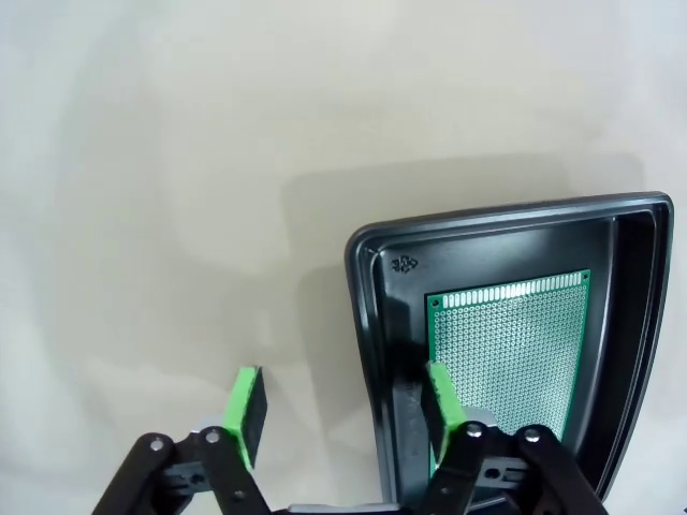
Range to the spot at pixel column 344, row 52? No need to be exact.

12 centimeters

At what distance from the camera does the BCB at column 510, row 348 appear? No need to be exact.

16 centimeters

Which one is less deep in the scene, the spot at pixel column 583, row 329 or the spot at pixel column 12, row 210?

the spot at pixel column 12, row 210

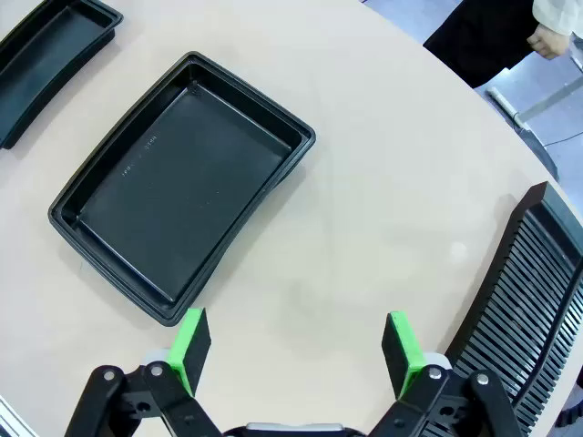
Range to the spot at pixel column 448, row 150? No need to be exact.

31 centimeters

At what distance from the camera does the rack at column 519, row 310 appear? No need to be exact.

27 centimeters

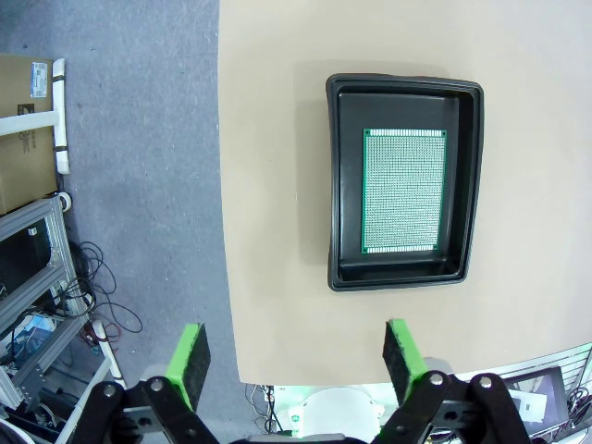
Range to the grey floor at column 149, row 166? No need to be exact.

117 centimeters

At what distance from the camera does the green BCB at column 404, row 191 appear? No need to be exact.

30 centimeters

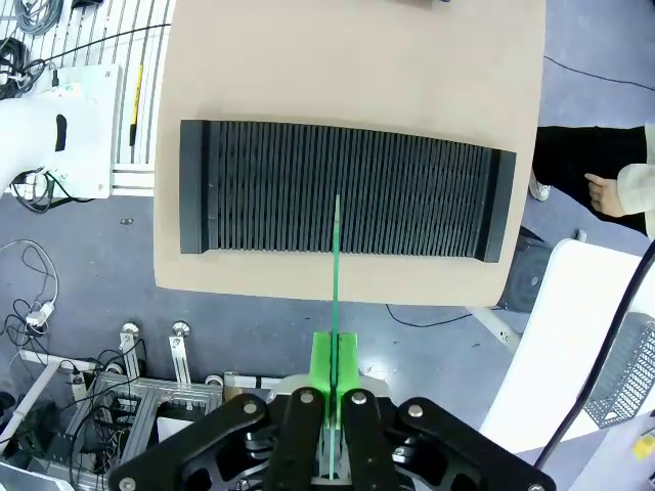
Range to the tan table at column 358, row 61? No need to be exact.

47 centimeters

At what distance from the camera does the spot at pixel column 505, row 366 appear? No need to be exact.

191 centimeters

